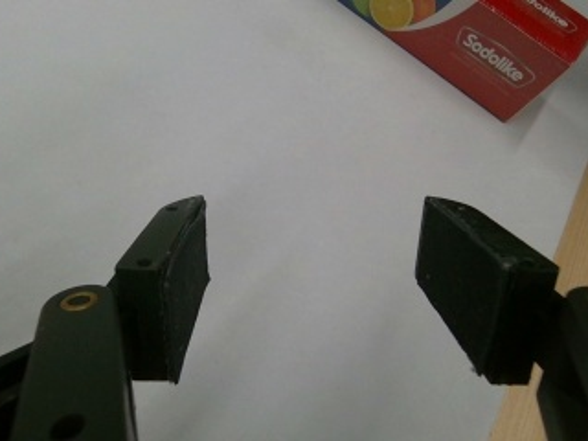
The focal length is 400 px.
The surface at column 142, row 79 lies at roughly 0.211 m from the camera.
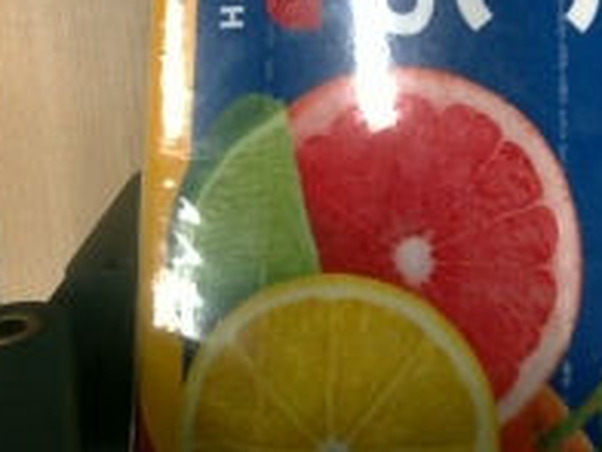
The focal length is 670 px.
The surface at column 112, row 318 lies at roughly 0.079 m from the camera.
